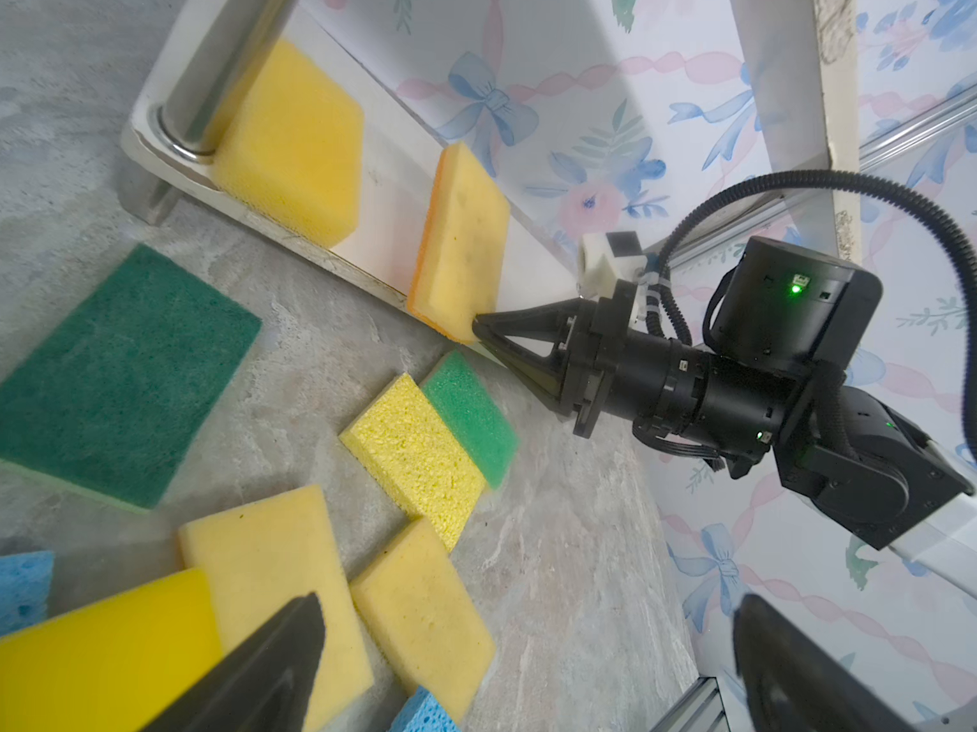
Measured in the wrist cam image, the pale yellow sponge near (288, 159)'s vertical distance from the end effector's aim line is 0.080 metres up.
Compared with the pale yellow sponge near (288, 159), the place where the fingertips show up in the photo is lower.
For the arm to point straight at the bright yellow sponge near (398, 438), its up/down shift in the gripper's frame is 0.104 metres down.
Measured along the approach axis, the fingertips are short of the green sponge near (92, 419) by 0.105 metres.
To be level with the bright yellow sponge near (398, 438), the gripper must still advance 0.217 metres.
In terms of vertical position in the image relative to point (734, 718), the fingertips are further up.
